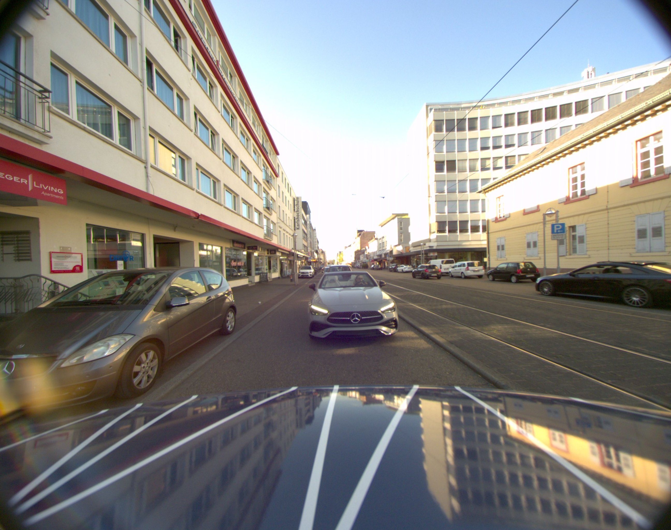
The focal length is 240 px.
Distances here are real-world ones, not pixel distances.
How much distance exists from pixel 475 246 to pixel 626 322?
35009mm

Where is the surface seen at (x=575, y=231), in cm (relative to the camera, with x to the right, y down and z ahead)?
(1664, -253, 1642)

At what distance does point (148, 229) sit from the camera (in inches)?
332

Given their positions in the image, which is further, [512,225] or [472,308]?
[512,225]

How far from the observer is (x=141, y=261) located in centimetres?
810

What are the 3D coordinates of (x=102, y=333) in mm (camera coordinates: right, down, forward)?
(-2742, 771, 2763)

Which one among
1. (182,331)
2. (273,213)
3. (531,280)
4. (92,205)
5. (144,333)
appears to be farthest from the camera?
(273,213)

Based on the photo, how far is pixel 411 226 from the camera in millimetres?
48120

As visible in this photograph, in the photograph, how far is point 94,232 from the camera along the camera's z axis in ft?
21.6

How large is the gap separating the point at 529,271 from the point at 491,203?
11129mm

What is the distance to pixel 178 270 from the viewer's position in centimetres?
1211

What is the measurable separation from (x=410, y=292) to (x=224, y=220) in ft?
38.8

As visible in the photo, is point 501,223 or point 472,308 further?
point 501,223

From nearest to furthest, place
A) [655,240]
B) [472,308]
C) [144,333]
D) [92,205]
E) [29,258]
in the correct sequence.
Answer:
[144,333] < [29,258] < [92,205] < [472,308] < [655,240]

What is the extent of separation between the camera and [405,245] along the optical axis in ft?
189

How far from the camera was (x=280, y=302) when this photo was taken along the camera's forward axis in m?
11.0

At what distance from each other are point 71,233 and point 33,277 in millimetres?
1303

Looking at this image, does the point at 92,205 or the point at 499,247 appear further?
the point at 499,247

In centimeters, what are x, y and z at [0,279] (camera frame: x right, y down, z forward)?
(-738, 27, 516)

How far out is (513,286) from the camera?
15.3 meters

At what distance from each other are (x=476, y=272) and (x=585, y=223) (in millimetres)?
7661

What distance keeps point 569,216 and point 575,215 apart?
1.33 feet

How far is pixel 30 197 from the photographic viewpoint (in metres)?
4.03
